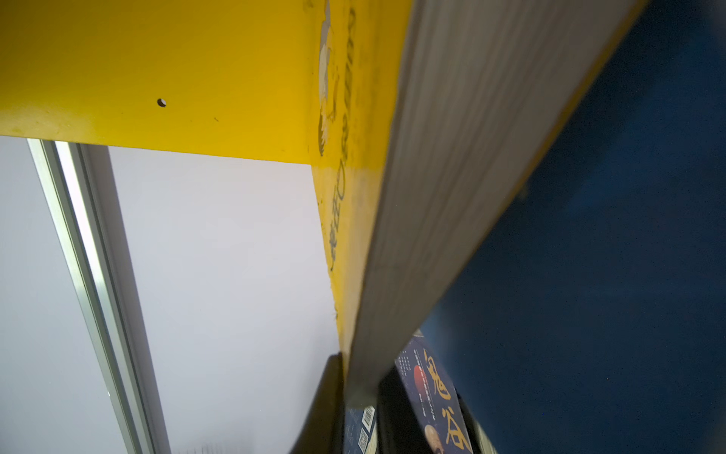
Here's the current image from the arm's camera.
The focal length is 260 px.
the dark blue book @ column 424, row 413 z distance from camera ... 30 cm
